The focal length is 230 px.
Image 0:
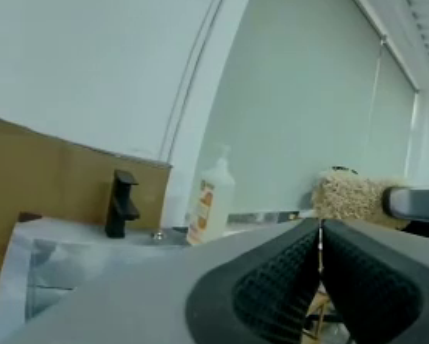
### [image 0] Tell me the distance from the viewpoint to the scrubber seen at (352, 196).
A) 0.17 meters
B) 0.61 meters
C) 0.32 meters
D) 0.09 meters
A) 0.17 meters

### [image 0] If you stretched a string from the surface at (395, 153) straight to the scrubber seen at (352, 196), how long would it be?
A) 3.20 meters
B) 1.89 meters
A) 3.20 meters

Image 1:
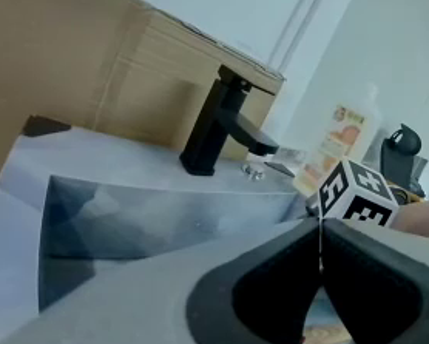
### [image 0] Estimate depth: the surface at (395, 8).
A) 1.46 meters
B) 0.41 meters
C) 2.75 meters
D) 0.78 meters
A) 1.46 meters

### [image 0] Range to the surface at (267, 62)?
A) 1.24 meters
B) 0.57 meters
A) 1.24 meters

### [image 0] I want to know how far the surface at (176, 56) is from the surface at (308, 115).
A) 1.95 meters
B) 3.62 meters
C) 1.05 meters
C) 1.05 meters

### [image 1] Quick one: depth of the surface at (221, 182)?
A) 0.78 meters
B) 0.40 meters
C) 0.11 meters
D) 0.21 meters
B) 0.40 meters

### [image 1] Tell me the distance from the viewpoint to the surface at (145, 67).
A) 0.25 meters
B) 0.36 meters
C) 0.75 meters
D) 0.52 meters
B) 0.36 meters

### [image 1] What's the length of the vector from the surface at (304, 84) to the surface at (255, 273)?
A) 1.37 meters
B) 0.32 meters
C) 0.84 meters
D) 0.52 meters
D) 0.52 meters

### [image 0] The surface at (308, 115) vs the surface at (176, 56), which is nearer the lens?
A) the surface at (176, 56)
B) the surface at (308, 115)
A) the surface at (176, 56)

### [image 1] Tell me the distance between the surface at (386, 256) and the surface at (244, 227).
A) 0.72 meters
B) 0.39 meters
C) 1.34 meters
B) 0.39 meters

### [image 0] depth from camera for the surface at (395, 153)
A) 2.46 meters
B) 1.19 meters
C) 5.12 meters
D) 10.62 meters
A) 2.46 meters

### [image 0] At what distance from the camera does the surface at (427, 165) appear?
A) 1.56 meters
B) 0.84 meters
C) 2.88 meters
C) 2.88 meters

